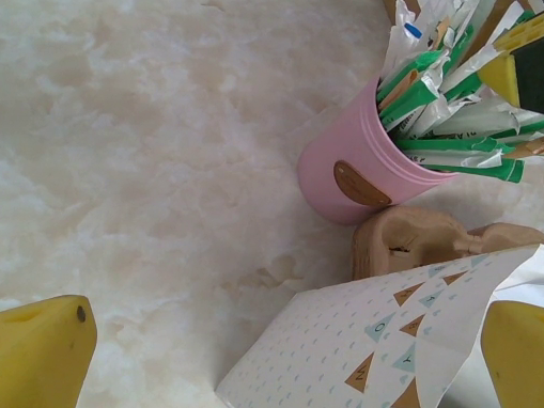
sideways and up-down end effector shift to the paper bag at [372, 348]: Right by 1.4 inches, down by 2.8 inches.
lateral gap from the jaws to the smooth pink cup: Right by 2.1 inches.
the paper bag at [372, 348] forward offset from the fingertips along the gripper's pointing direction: 2.1 inches.
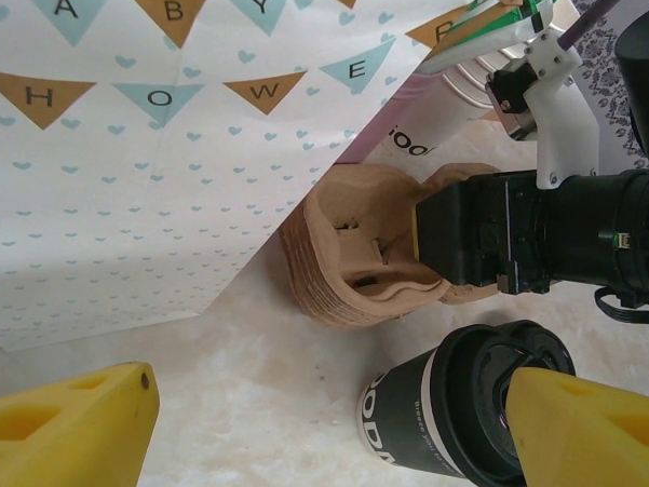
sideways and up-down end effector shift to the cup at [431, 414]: Right by 2.1 inches, down by 4.5 inches.
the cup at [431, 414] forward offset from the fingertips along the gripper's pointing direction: 3.6 inches.
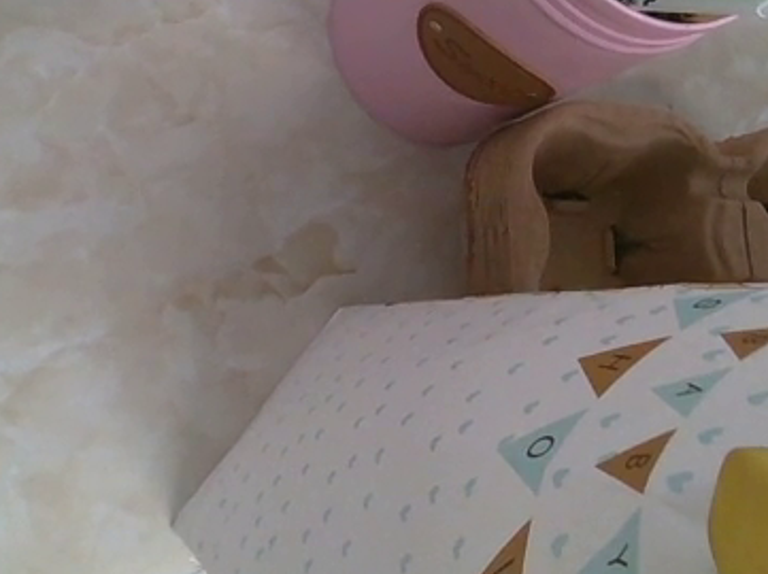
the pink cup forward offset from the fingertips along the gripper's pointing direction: 8.4 inches.
